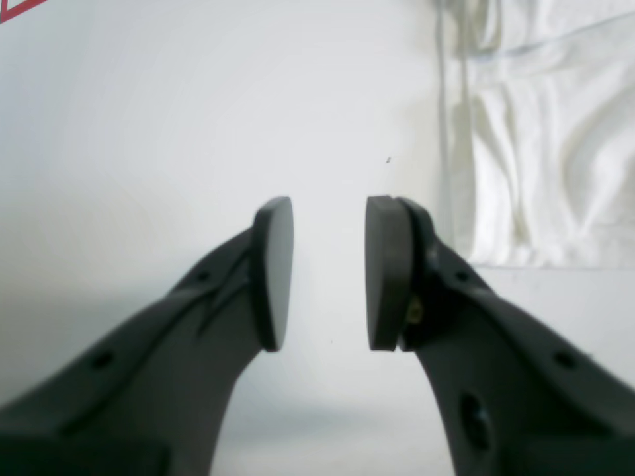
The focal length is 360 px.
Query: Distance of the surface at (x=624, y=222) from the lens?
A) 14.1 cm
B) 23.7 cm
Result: A) 14.1 cm
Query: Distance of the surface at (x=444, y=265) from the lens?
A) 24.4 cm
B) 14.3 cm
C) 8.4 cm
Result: C) 8.4 cm
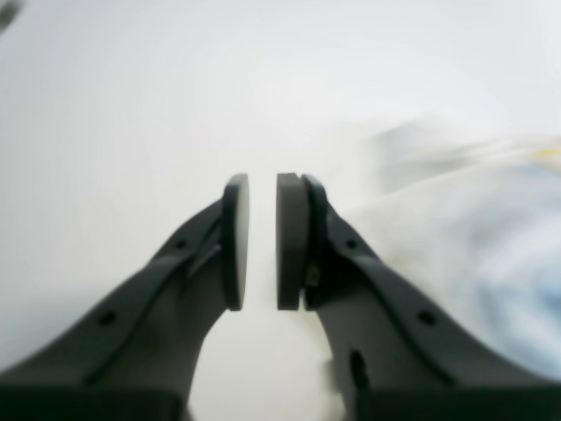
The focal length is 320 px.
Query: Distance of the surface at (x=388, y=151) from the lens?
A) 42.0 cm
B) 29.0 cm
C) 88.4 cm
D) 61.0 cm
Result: B) 29.0 cm
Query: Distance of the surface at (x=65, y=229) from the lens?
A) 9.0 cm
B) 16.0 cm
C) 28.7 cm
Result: C) 28.7 cm
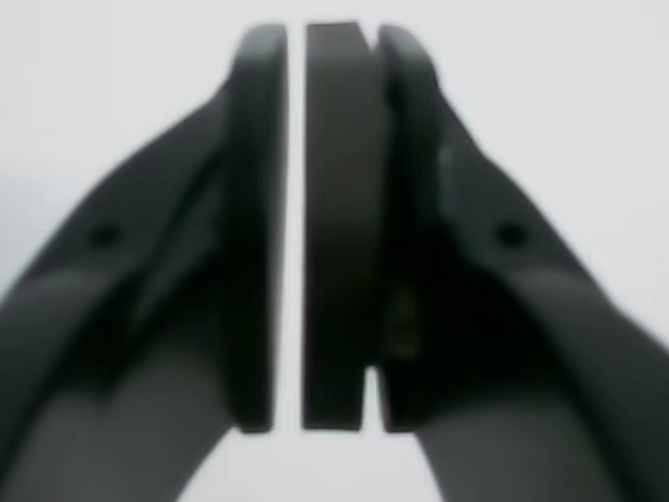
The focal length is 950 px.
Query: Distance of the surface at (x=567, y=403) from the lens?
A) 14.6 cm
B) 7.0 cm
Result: B) 7.0 cm
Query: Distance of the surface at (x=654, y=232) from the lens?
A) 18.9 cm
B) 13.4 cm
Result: A) 18.9 cm
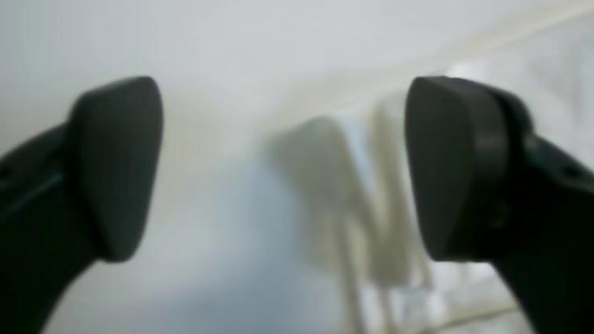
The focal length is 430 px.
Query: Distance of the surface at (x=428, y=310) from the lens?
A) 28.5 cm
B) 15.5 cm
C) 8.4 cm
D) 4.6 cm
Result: B) 15.5 cm
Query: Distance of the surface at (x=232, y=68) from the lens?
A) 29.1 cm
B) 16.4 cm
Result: B) 16.4 cm
